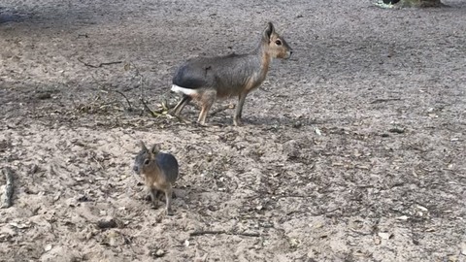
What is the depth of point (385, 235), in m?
4.266
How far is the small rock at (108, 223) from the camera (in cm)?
428.1
